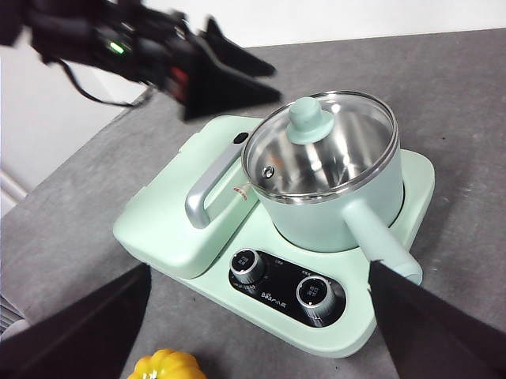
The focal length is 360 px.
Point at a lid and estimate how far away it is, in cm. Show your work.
Position in the image: (327, 142)
Edges: (248, 177), (394, 116)
Size in pixels = √((394 − 248)² + (177 − 116)²) = 158 px
Real size ≈ 15.2 cm
Distance = focal length × real size ÷ size in pixels = 360 × 15.2 ÷ 158 = 34.6 cm
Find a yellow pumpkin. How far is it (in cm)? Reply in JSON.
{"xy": [168, 363], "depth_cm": 35.3}
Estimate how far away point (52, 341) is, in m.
0.07
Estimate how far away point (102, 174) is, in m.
0.75
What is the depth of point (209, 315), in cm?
43.3
